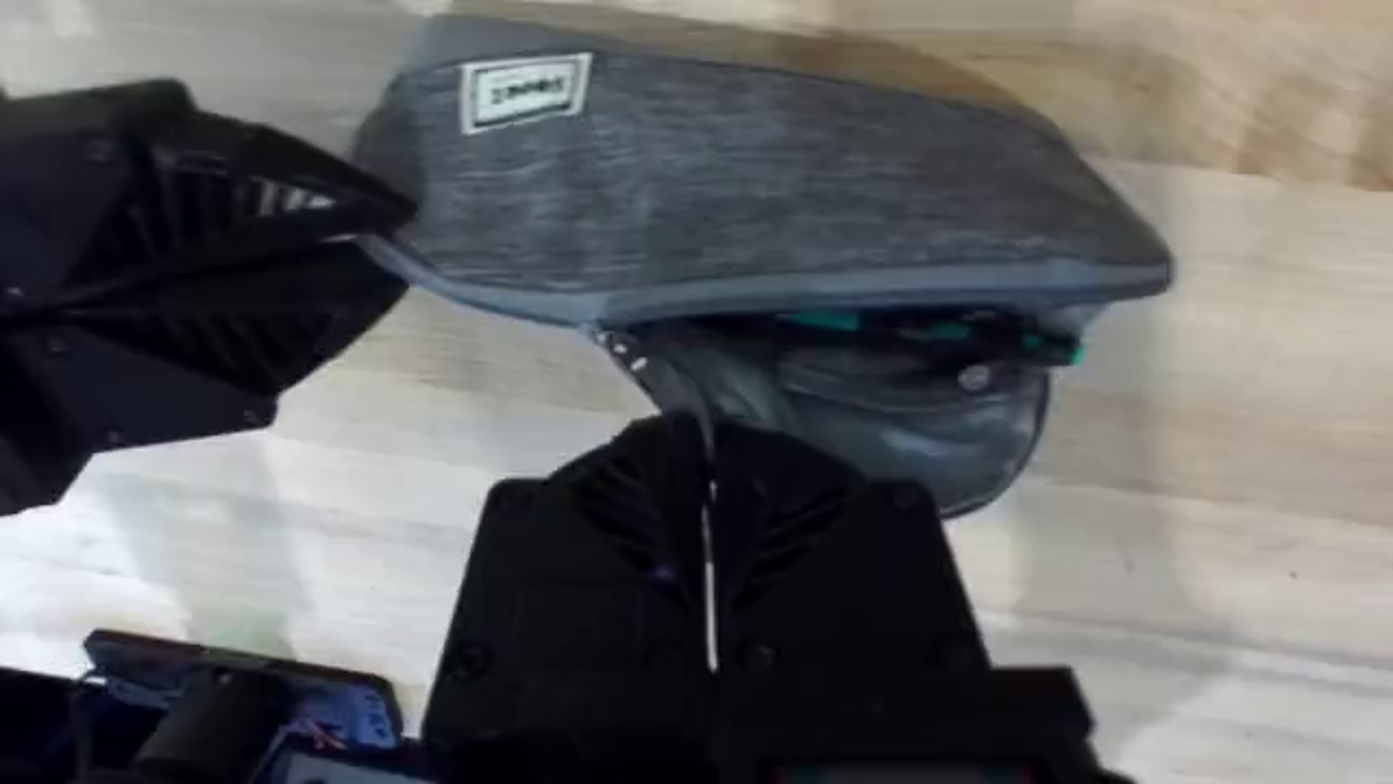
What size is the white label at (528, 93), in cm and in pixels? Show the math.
Physical size ≈ 3.7 cm
Opposite edges: (461, 99), (587, 88)
Apparent size = sqrt((587 - 461)^2 + (99 - 88)^2) = 126 px
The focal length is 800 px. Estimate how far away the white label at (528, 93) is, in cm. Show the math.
Depth = focal length * physical size / apparent size = 800 * 3.7 / 126 = 23.5 cm
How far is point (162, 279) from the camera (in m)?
0.20
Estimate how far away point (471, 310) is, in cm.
32.3
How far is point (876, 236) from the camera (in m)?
0.21
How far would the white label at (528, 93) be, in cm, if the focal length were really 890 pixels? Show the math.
Depth = focal length * physical size / apparent size = 890 * 3.7 / 126 = 26.1 cm
